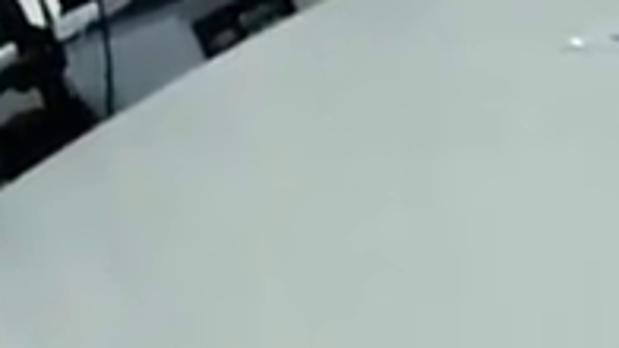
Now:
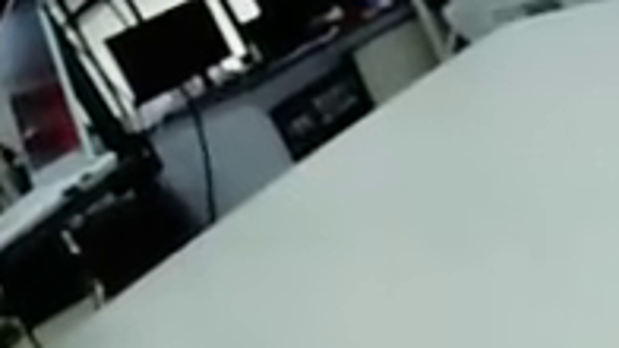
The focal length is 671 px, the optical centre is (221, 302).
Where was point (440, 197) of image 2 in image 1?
[347, 95]
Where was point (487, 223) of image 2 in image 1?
[392, 118]
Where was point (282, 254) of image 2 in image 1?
[180, 145]
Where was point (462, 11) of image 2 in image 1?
out of view
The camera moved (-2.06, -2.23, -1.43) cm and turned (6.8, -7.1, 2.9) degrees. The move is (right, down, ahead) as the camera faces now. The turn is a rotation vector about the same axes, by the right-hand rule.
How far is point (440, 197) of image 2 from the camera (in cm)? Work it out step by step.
Match in image 1: (347, 95)
Lens distortion: too large to triangulate
Depth by eye ≈ 47.2 cm
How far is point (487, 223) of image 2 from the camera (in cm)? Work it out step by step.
Match in image 1: (392, 118)
Lens distortion: too large to triangulate
Depth by eye ≈ 39.6 cm
